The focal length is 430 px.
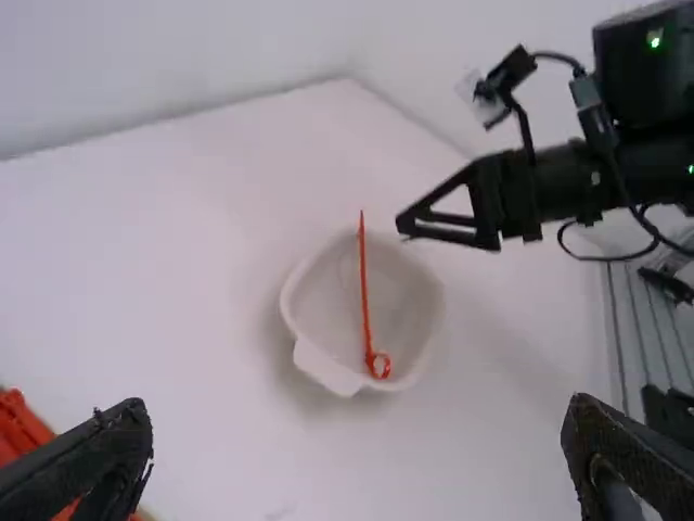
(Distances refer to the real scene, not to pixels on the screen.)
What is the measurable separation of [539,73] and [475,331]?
570 millimetres

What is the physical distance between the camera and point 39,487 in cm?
6.3

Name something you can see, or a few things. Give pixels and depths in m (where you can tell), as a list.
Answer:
- small white bowl (313, 314): 0.410 m
- fastened red cable tie (365, 297)

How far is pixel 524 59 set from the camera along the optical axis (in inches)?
11.48

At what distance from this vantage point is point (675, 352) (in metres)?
0.619

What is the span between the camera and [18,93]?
1.244 ft

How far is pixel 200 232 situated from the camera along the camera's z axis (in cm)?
42.3

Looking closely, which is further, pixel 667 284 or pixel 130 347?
pixel 667 284

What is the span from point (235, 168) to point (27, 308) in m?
0.283

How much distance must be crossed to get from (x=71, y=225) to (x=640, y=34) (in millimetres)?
440

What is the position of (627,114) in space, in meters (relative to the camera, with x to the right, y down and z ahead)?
(0.174, -0.096, 0.269)

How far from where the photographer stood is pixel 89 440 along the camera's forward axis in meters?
0.073

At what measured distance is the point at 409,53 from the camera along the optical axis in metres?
0.886

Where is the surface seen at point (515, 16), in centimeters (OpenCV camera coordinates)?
(29.4, -45.8, 77.5)

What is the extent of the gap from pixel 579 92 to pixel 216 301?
32.5cm

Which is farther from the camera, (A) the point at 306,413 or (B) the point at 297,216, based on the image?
(B) the point at 297,216

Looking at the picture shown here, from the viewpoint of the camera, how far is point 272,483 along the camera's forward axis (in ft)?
0.951

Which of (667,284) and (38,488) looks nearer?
(38,488)
